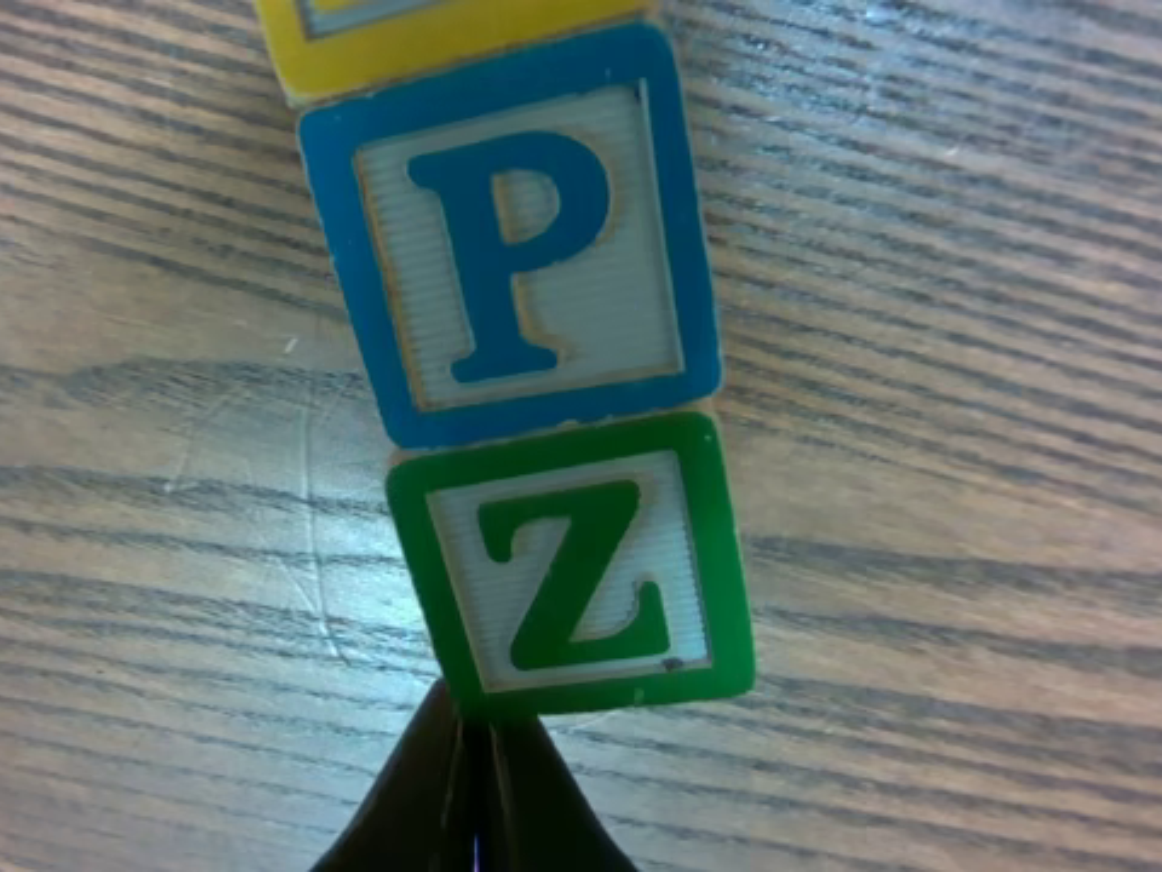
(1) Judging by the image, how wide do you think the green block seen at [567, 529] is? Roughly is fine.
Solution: 31 mm.
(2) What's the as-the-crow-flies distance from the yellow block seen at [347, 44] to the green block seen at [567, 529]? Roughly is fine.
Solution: 45 mm.
